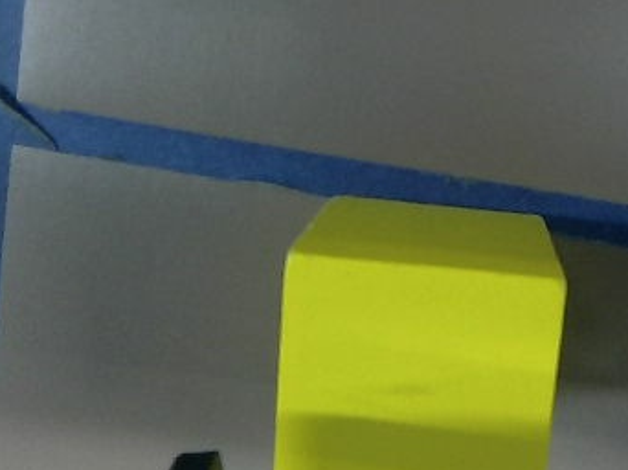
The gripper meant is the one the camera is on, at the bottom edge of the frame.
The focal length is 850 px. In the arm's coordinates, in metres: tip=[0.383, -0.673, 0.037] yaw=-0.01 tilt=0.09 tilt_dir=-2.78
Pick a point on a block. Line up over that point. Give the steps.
Block: pixel (421, 358)
Where the gripper would land: (476, 465)
Gap right in the picture: about -0.010 m
Gap up in the picture: about 0.024 m
Picture right, in the arm's axes = (cos(yaw), sin(yaw)) = (cos(-0.01), sin(-0.01)) = (1.000, -0.010)
Picture up, in the arm's axes = (-sin(yaw), cos(yaw)) = (0.010, 1.000)
Move = gap right * picture right + gap up * picture up = -0.010 * (1.000, -0.010) + 0.024 * (0.010, 1.000) = (-0.010, 0.024) m
New position = tip + move = (0.383, -0.673) + (-0.010, 0.024) = (0.373, -0.649) m
Distance to move = sqrt((-0.010)^2 + 0.024^2) = 0.026 m
Lined up before the move (within 0.02 m)? 0.026 >= 0.02, so no
